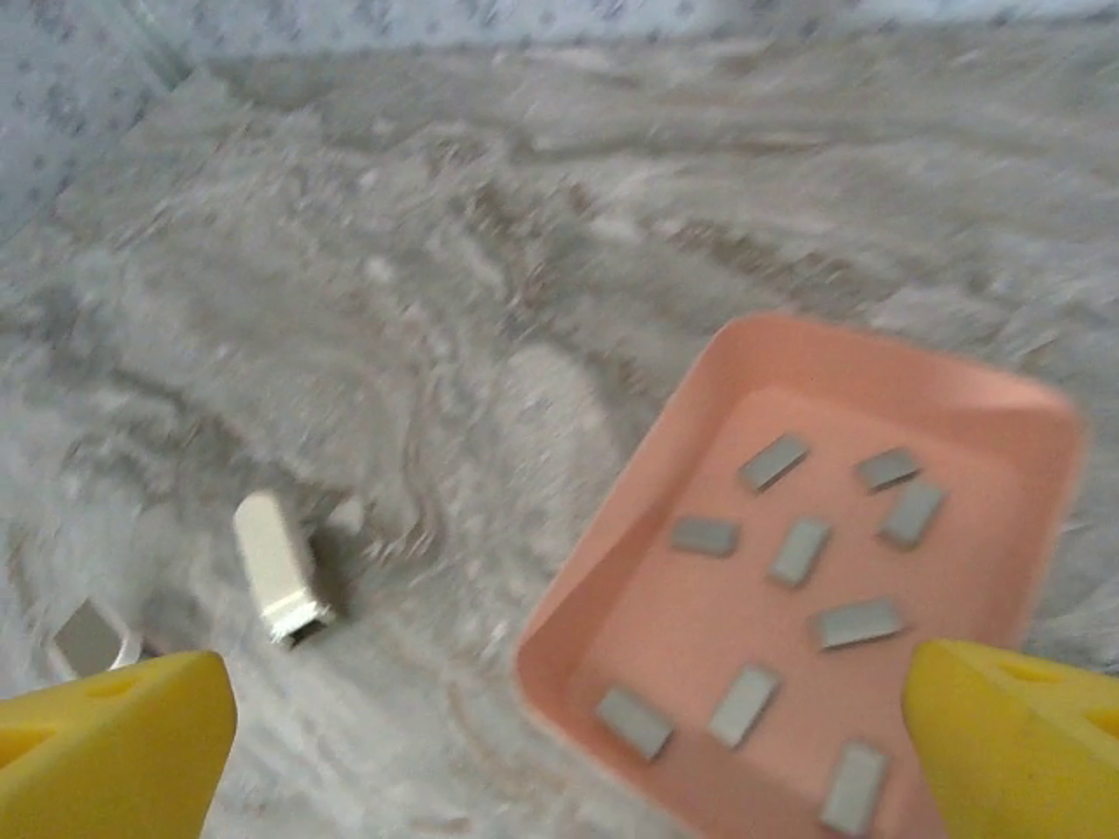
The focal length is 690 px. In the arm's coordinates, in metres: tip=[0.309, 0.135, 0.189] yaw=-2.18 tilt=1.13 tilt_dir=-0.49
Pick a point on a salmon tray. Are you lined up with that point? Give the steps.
Salmon tray: pixel (616, 533)
Where the gripper would land, going straight down: (705, 838)
Error right in the picture ~ -0.016 m
Error up in the picture ~ 0.098 m
Picture right, in the arm's axes = (cos(yaw), sin(yaw)) = (cos(-2.18), sin(-2.18)) = (-0.572, -0.820)
Picture up, in the arm's axes = (-sin(yaw), cos(yaw)) = (0.820, -0.572)
Move = error right * picture right + error up * picture up = -0.016 * (-0.572, -0.820) + 0.098 * (0.820, -0.572) = (0.090, -0.043) m
Goal = tip + move = (0.309, 0.135) + (0.090, -0.043) = (0.399, 0.092) m
Distance to move = sqrt(0.090**2 + (-0.043)**2) = 0.100 m
Lined up (within 0.02 m)? 0.100 >= 0.02, so no
